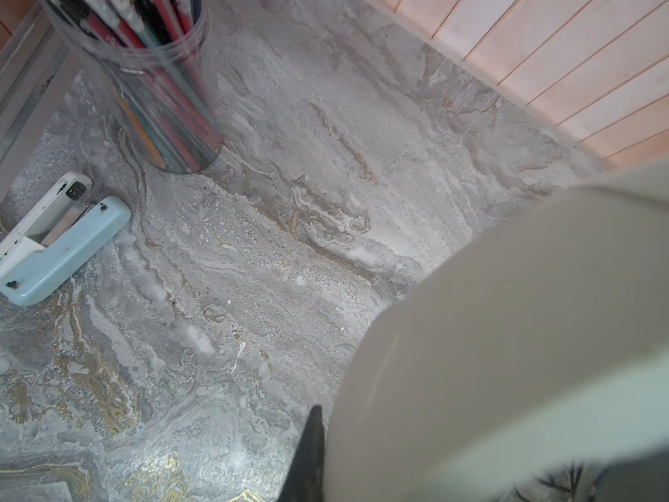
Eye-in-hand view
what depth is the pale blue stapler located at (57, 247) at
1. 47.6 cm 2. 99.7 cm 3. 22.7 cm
3
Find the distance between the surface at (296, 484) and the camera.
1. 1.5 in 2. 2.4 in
2
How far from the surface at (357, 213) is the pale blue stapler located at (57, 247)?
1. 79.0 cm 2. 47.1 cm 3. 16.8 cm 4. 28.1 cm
4
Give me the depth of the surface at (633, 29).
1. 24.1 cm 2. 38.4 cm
2
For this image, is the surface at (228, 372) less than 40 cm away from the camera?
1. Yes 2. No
1
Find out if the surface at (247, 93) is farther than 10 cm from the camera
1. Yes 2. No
1
